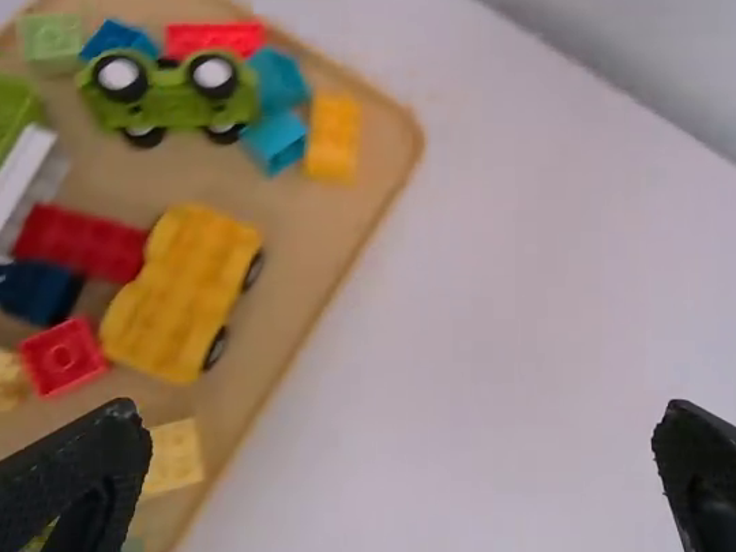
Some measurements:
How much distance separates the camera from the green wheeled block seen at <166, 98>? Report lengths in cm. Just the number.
29.8
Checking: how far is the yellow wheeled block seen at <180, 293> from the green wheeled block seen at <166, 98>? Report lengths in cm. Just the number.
11.0
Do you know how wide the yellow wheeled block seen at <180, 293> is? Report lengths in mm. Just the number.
54
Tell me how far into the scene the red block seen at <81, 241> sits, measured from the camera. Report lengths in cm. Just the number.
28.8
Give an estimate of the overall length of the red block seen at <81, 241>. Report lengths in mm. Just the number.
64
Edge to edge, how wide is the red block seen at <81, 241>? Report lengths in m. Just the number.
0.031
